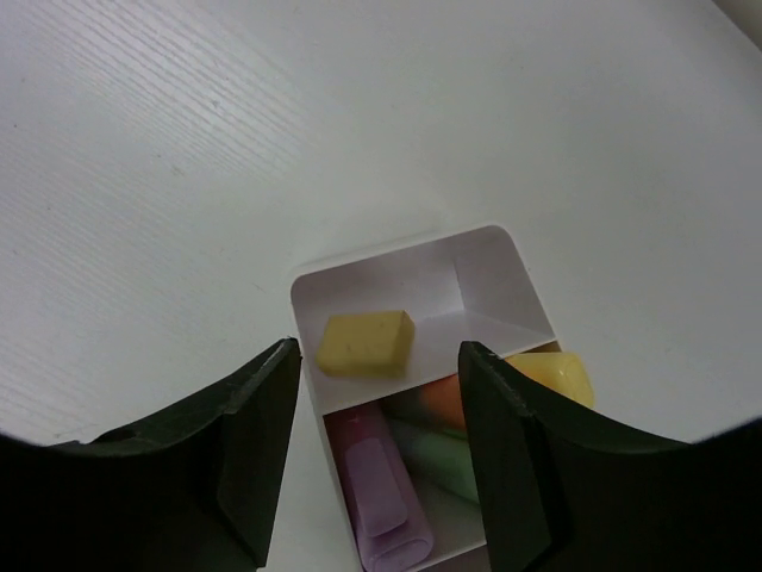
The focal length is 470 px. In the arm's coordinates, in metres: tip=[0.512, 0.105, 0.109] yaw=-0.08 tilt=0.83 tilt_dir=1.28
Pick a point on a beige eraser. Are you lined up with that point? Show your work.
Beige eraser: pixel (363, 344)
Spot straight below the gripper: (364, 338)
Offset right in the picture ≈ 0.000 m
Offset up in the picture ≈ -0.003 m
Picture right, in the arm's axes = (cos(yaw), sin(yaw)) = (cos(-0.08), sin(-0.08)) = (0.997, -0.080)
Picture up, in the arm's axes = (-sin(yaw), cos(yaw)) = (0.080, 0.997)
Move = offset right · picture right + offset up · picture up = 0.000 · (0.997, -0.080) + (-0.003) · (0.080, 0.997) = (0.000, -0.003) m
New position = tip + move = (0.512, 0.105) + (0.000, -0.003) = (0.512, 0.102) m
Length of the move = √(0.000² + (-0.003)²) = 0.003 m
Lined up (within 0.02 m)? 0.003 < 0.02, so yes
